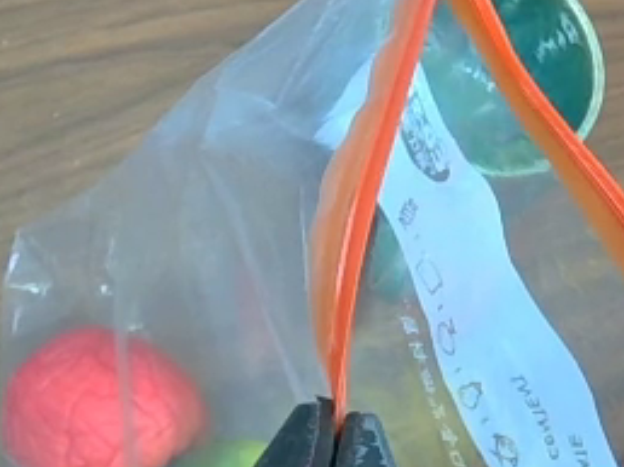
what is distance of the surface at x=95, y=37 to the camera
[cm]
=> About 40.4 cm.
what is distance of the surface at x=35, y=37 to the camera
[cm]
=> About 39.8 cm.
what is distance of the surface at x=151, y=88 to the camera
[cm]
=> About 40.4 cm.
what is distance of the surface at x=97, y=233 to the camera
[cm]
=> About 37.8 cm.
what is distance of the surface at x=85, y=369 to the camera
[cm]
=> About 34.5 cm.
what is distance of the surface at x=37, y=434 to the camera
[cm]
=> About 34.4 cm.
